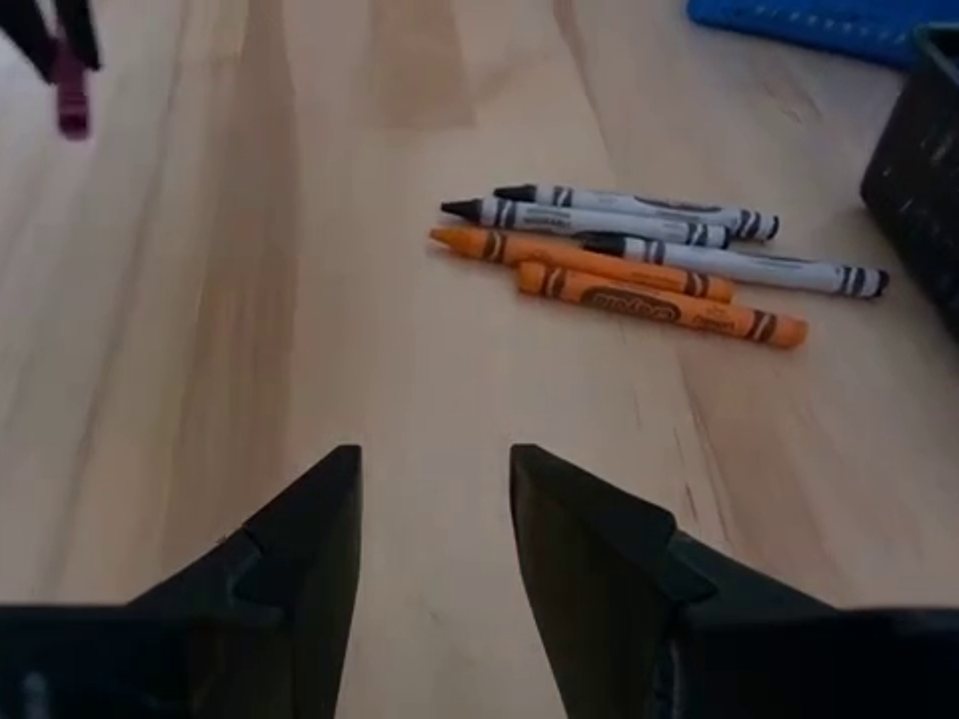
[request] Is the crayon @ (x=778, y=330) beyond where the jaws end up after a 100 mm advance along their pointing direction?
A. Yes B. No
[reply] B.
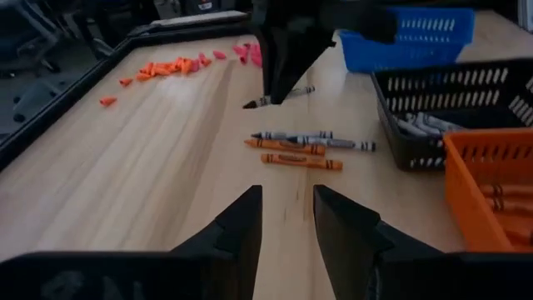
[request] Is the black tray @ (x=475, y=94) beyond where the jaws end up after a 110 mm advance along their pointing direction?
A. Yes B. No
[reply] A.
